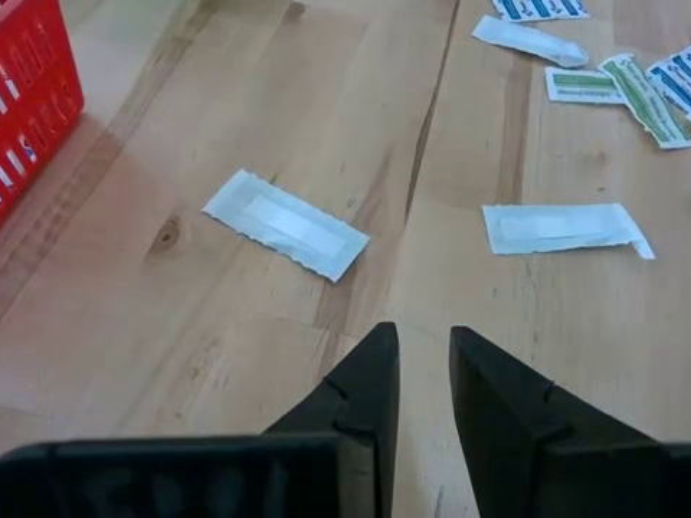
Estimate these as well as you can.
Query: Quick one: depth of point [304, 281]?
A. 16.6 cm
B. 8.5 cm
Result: A
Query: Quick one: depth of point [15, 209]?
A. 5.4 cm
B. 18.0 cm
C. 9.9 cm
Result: B
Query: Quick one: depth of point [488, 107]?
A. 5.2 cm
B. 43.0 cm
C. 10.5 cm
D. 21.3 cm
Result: D
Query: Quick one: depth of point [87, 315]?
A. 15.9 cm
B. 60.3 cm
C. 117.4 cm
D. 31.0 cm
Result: A
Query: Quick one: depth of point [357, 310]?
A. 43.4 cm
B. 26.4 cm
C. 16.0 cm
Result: C
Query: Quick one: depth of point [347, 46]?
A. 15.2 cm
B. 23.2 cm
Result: B
